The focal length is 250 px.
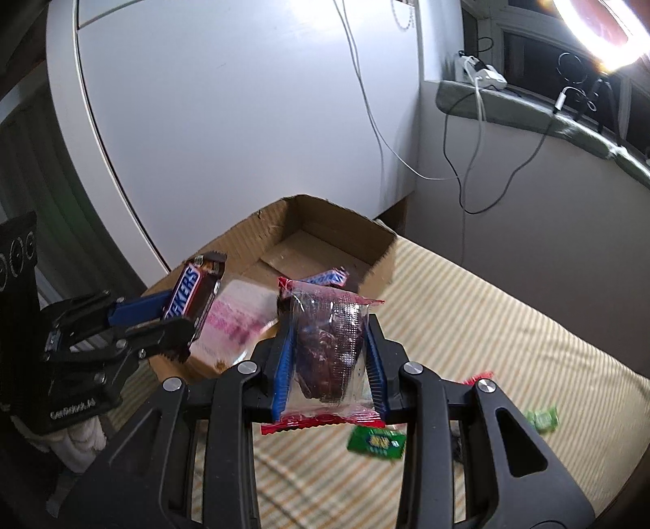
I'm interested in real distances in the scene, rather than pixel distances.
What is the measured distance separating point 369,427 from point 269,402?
0.491ft

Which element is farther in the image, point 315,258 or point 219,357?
point 315,258

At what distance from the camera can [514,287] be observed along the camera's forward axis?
53.8 cm

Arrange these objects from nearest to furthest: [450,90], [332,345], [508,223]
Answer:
[332,345] → [450,90] → [508,223]

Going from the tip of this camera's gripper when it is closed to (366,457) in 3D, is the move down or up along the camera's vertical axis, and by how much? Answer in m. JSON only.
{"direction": "down", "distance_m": 0.126}

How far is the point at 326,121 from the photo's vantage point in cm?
37.1

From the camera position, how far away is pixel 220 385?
66mm

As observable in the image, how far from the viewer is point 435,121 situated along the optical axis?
0.498 meters

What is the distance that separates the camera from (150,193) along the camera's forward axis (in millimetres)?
242

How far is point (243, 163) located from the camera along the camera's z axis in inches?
12.44

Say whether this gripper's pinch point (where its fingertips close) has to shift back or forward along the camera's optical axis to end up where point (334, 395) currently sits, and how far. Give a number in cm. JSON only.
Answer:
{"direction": "back", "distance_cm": 3.5}

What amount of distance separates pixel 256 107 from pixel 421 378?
0.343 metres

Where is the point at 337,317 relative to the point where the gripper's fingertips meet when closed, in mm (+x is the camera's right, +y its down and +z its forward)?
(4, -11, -27)

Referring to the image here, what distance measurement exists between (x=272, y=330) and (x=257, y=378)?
0.147m

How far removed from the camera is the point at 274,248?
34.0 centimetres

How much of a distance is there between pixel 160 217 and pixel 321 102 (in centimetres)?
29.3

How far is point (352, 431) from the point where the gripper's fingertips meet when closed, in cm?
11.9

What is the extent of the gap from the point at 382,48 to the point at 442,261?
41.3 centimetres

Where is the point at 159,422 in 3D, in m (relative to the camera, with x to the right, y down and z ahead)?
(-0.049, 0.048, 0.049)

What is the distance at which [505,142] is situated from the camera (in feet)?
1.275

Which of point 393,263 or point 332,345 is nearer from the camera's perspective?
point 332,345

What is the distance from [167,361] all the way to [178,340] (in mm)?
108

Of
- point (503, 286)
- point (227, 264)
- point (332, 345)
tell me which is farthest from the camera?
point (503, 286)

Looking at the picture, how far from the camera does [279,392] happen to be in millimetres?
73

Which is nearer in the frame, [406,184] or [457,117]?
[457,117]

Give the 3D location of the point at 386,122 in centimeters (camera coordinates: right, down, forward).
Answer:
(12.8, -28.4, 46.3)

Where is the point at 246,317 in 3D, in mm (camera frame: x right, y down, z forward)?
(-74, 56, 220)
